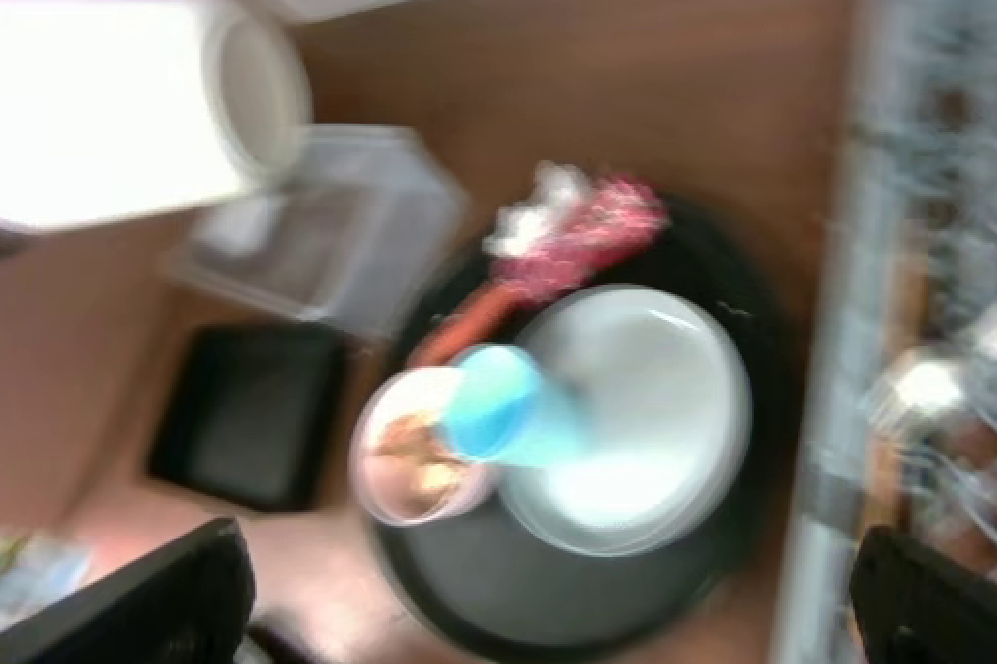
Left/right offset of the round white plate at <630, 342> with respect to the end effector? (in cm)
Estimate: 6.2 centimetres right.
